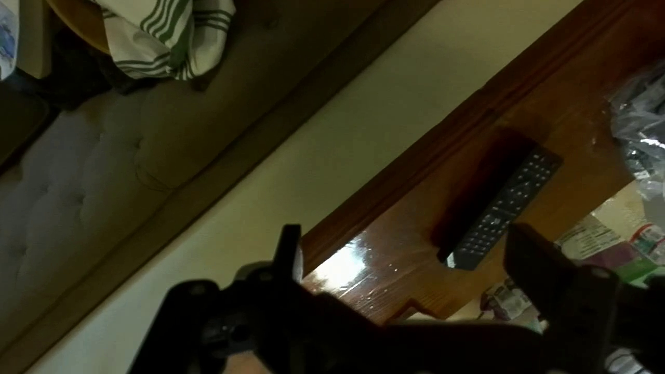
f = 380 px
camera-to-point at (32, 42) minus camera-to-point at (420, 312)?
The point at (32, 42) is farther by 15.4 centimeters.
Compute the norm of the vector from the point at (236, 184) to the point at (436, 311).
It comes to 44.7 centimeters.
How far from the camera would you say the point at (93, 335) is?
Looks like 78.2 centimeters.
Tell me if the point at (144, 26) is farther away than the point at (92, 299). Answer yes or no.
No
